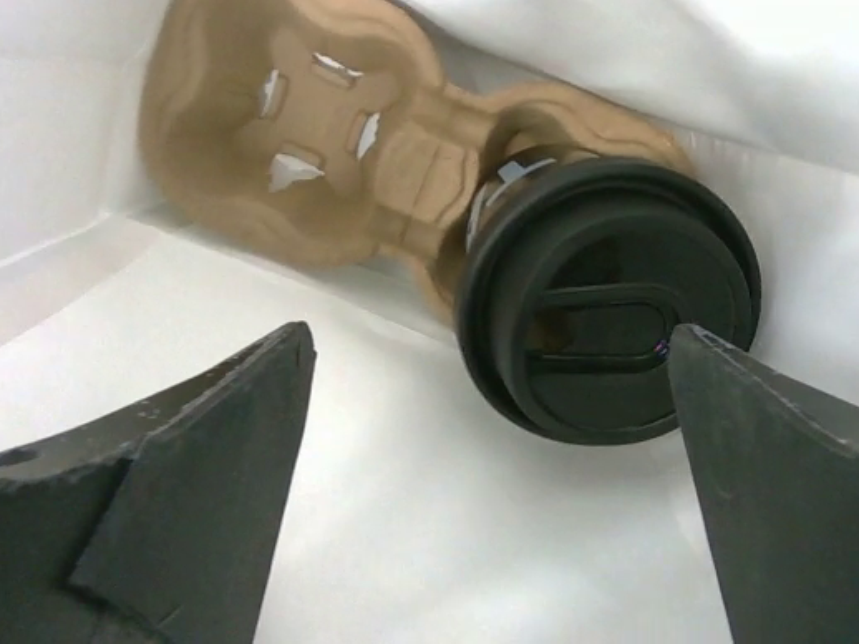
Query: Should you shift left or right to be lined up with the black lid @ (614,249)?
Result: To center on the black lid @ (614,249), the arm must translate right.
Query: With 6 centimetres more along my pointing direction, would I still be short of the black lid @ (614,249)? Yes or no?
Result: No
